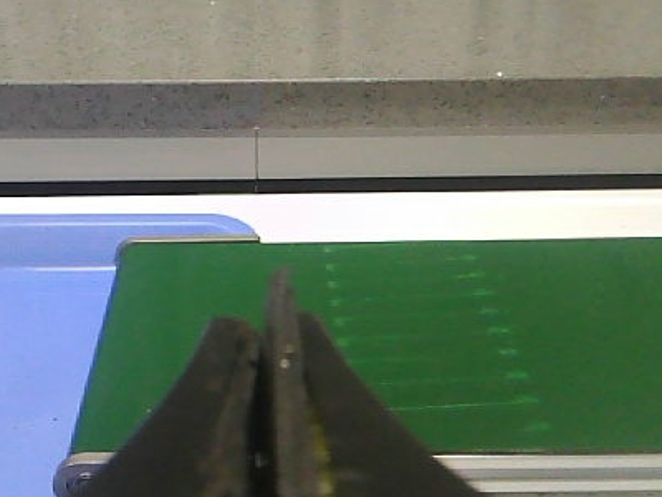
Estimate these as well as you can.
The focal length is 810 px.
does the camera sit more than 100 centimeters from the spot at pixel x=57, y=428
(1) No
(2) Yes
(1)
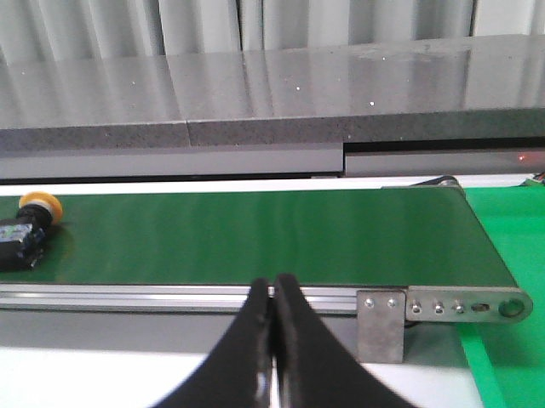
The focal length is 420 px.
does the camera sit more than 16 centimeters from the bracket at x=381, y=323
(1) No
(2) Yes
(2)
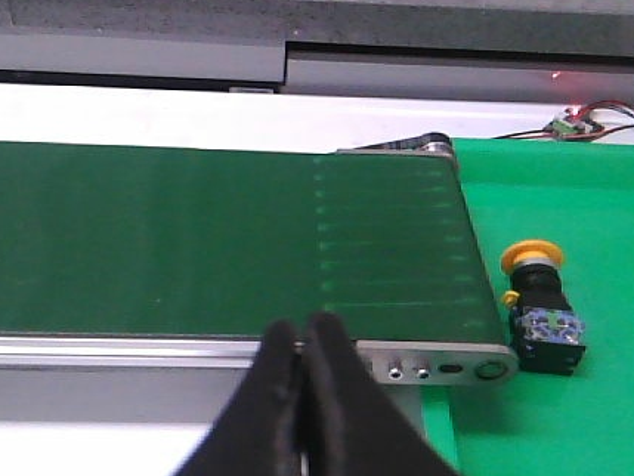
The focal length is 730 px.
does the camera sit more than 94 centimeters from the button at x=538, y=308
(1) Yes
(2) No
(2)
